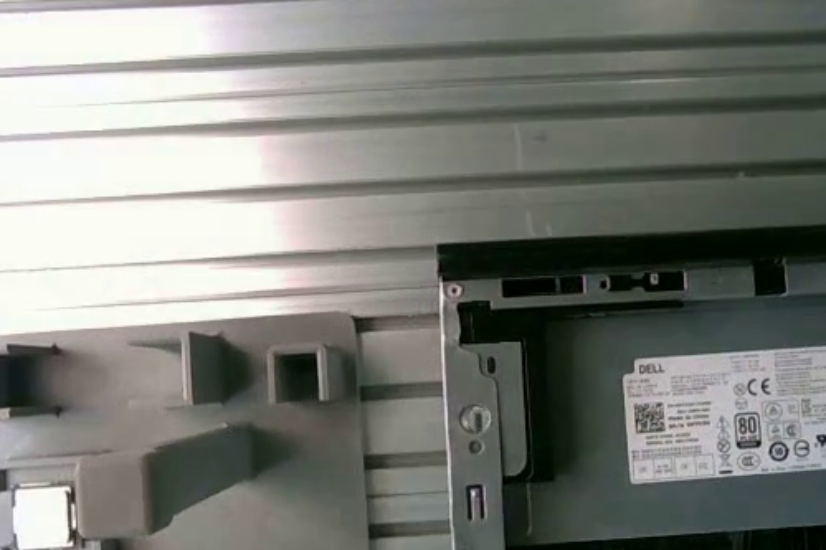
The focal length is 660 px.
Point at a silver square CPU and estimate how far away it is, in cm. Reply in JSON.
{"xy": [43, 519], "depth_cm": 35.4}
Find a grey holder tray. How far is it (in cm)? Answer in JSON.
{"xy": [108, 390], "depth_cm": 37.0}
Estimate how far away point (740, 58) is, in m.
0.389
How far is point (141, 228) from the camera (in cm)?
38.1
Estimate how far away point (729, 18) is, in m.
0.390
